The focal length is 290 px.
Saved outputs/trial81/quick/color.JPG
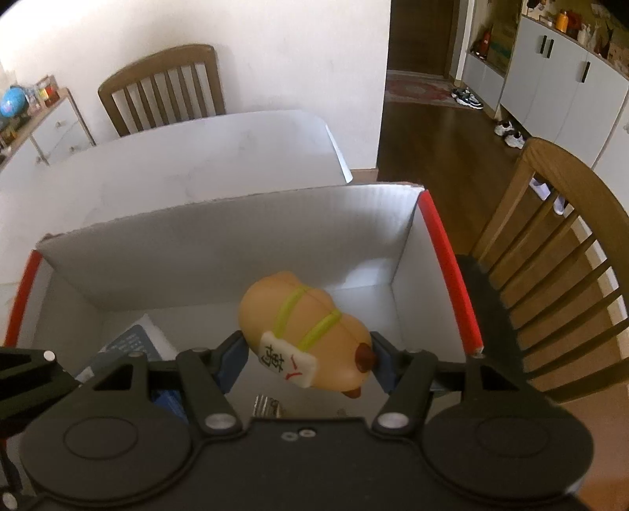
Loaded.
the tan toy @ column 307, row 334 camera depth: 5 inches.
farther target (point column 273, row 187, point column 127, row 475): Point column 273, row 187.
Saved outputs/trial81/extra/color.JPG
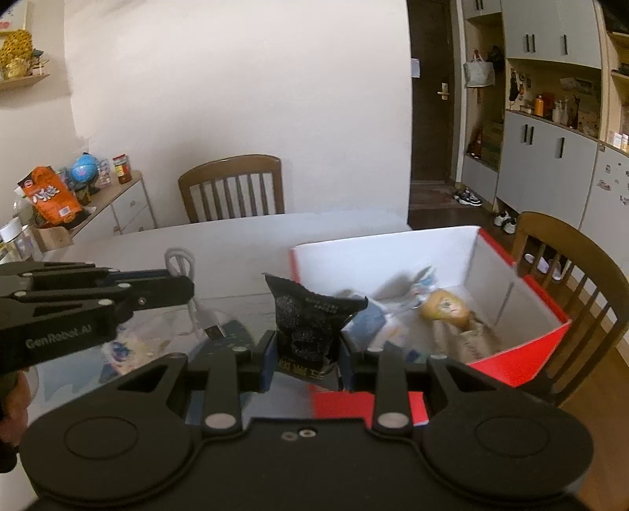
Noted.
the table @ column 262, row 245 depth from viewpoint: 23 inches.
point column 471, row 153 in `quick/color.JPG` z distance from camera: 61 inches.
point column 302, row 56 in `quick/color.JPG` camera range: 33 inches.
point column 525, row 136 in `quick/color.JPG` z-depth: 59 inches.
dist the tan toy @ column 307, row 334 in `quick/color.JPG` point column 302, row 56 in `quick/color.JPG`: 42 inches.
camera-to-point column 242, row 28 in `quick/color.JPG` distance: 28 inches.
